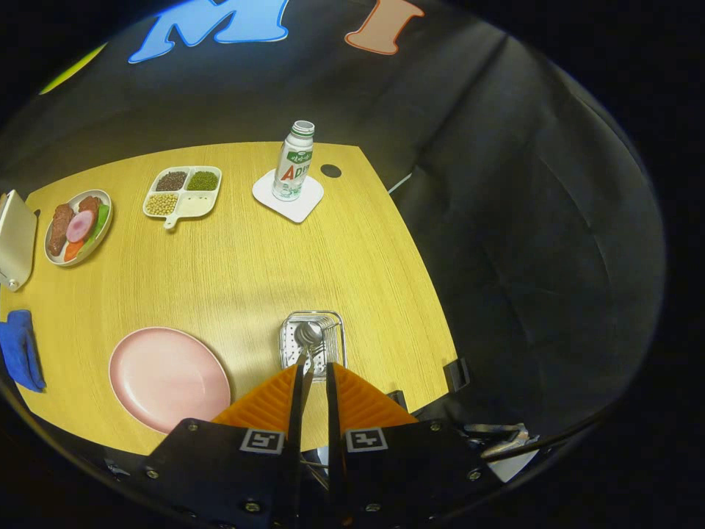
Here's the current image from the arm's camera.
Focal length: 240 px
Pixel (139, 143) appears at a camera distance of 0.38 metres.
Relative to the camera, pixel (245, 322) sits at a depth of 0.35 metres.
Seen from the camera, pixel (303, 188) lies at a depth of 0.53 metres.
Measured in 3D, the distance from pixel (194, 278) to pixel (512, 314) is 0.80 metres.
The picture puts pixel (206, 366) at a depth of 0.27 metres.
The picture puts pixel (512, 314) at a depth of 0.59 metres.
